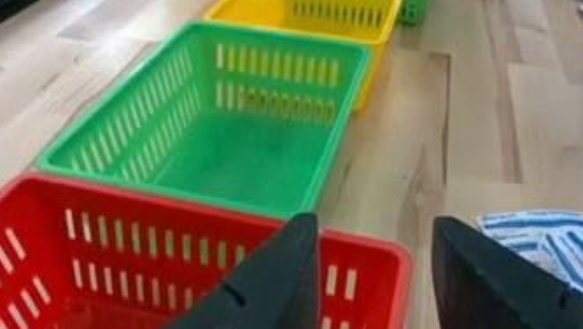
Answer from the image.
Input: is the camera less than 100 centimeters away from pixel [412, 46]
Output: yes
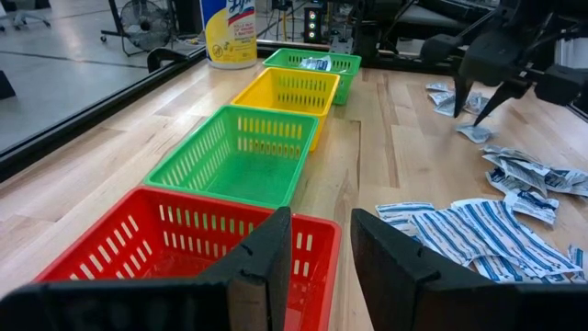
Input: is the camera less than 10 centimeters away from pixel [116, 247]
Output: no
